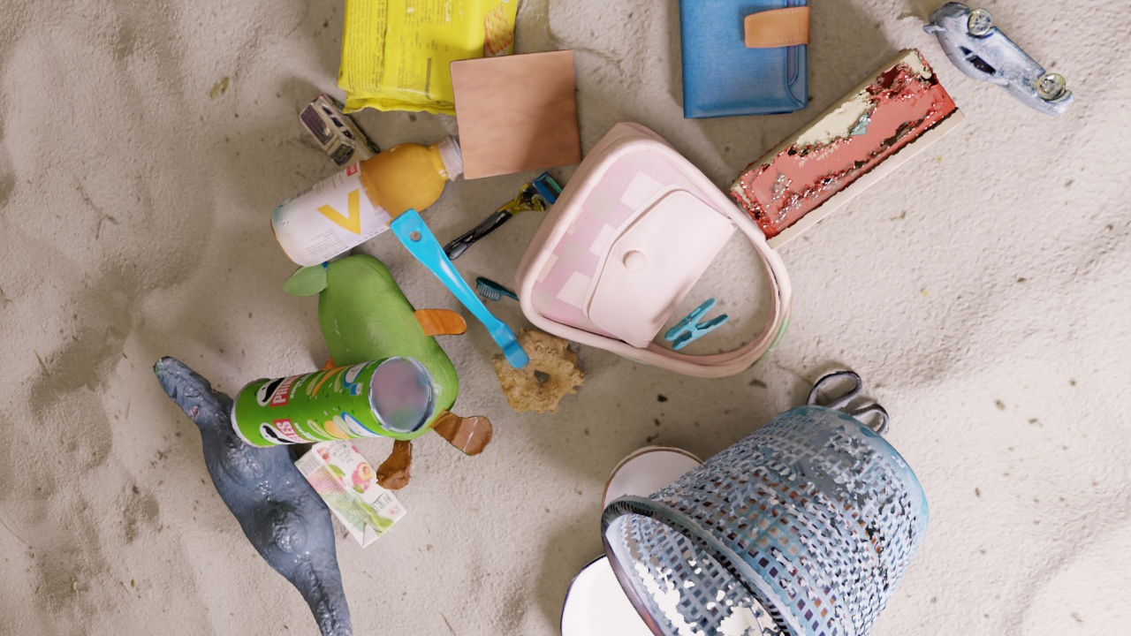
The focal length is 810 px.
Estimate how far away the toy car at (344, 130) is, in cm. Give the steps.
Edge pixels: (309, 102), (361, 160)
True span parallel to the image plane ~ 7.6 cm
Apparent span = sqrt((361 - 309)**2 + (160 - 102)**2) = 78 px
Depth = focal length * true span / apparent span = 810 * 7.6 / 78 = 78.9 cm
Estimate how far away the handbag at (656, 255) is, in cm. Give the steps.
Edge pixels: (555, 202), (771, 346)
True span parallel to the image plane ~ 23.0 cm
Apparent span = sqrt((771 - 555)**2 + (346 - 202)**2) = 260 px
Depth = focal length * true span / apparent span = 810 * 23.0 / 260 = 71.7 cm
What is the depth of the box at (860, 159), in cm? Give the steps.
Edge pixels: (753, 220), (939, 80)
True span parallel to the image plane ~ 18.3 cm
Apparent span = sqrt((939 - 753)**2 + (220 - 80)**2) = 233 px
Depth = focal length * true span / apparent span = 810 * 18.3 / 233 = 63.6 cm
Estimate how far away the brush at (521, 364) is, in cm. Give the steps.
Edge pixels: (411, 208), (549, 411)
True span parallel to the image plane ~ 22.2 cm
Apparent span = sqrt((549 - 411)**2 + (411 - 208)**2) = 245 px
Depth = focal length * true span / apparent span = 810 * 22.2 / 245 = 73.4 cm
